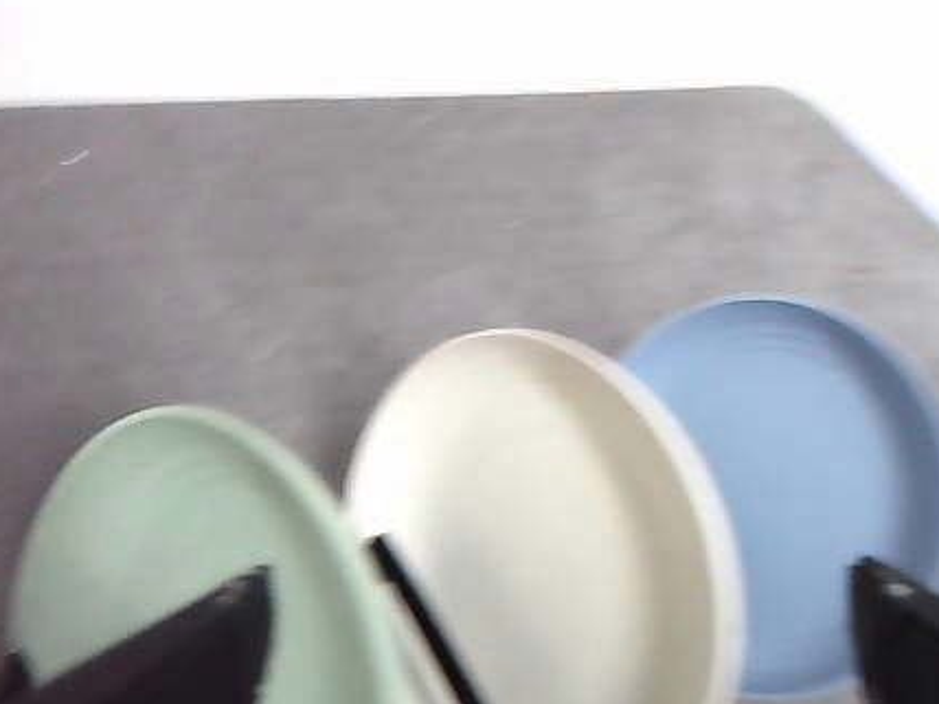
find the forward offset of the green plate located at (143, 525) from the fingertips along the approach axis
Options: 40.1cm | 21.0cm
21.0cm
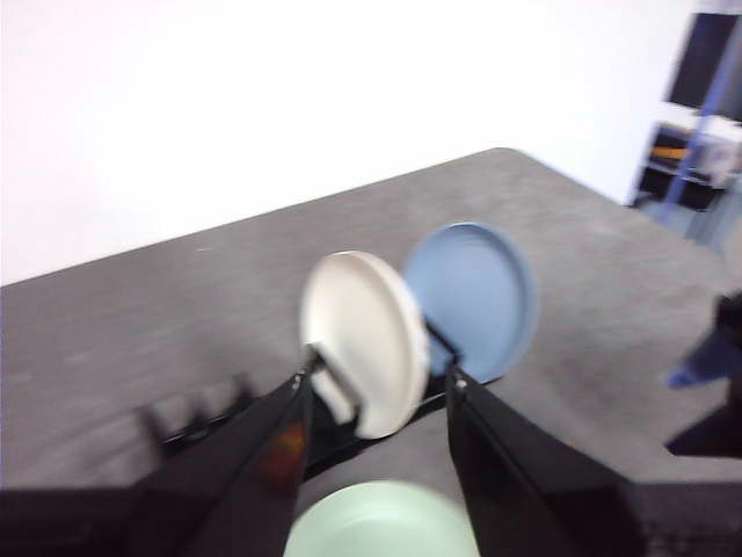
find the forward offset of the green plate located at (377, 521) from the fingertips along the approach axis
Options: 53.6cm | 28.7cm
28.7cm
